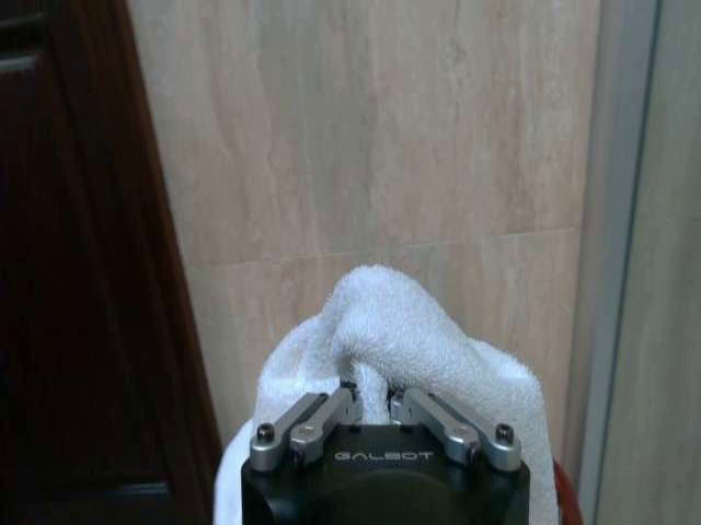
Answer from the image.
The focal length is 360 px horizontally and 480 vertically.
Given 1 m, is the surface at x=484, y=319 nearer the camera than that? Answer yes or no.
Yes.
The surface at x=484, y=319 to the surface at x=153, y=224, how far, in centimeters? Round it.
Estimated: 51 cm.
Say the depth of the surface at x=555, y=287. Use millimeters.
513 mm or so.
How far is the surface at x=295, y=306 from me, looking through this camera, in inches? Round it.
I'd estimate 22 in.
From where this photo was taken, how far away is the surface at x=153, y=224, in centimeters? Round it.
The surface at x=153, y=224 sits about 53 cm away.
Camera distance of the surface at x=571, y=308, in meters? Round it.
The camera is 0.52 m from the surface at x=571, y=308.
